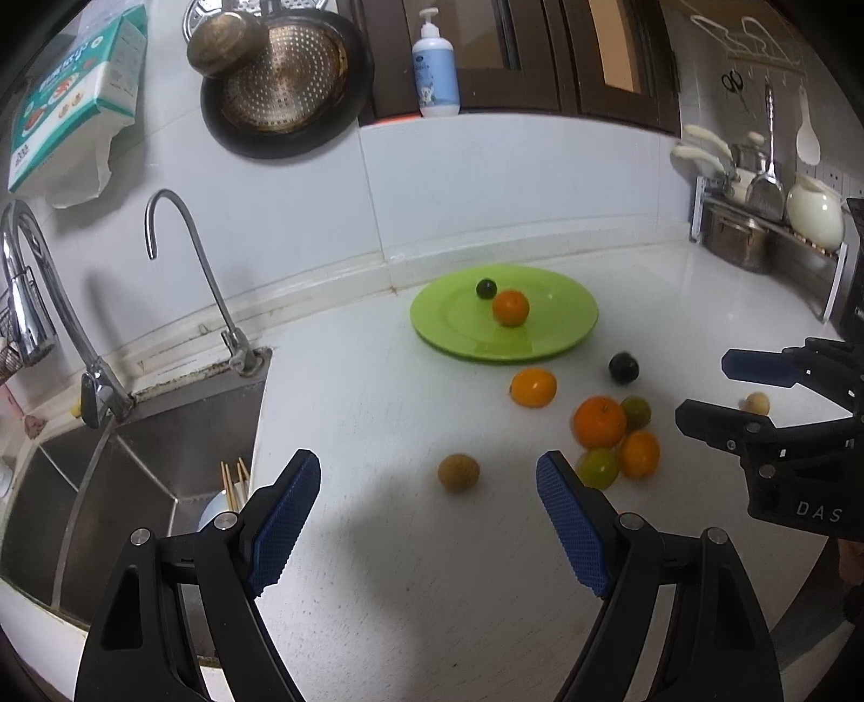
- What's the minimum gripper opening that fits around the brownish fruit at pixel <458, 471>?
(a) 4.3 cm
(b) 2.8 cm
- b
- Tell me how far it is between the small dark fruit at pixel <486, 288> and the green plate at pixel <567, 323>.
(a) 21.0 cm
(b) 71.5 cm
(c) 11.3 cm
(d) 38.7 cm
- c
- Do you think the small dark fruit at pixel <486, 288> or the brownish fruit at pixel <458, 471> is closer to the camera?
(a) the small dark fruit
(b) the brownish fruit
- b
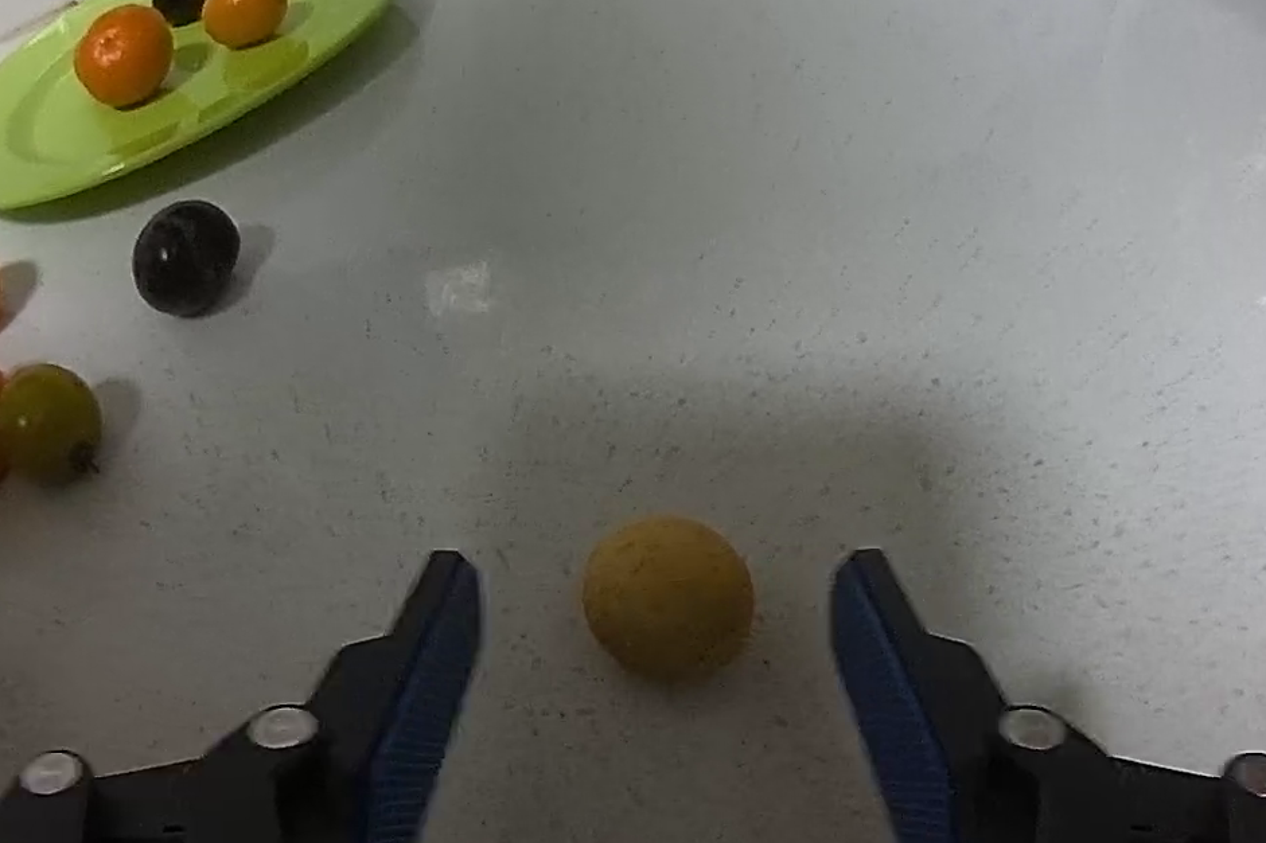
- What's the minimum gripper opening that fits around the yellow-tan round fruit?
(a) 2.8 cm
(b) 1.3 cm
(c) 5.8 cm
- a
